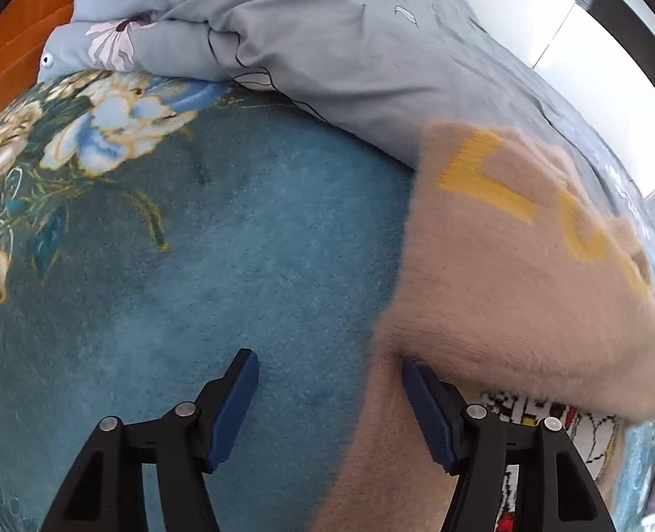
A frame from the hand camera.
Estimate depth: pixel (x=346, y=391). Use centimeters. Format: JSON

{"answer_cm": 14.0}

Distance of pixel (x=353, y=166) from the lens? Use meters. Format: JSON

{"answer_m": 0.216}

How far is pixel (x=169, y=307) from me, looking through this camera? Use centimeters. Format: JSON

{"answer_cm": 13.9}

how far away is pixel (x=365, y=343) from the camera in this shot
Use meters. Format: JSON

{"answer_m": 0.154}

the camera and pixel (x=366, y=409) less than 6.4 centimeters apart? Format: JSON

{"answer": false}

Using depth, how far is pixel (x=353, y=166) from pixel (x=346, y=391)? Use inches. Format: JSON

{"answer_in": 6.5}

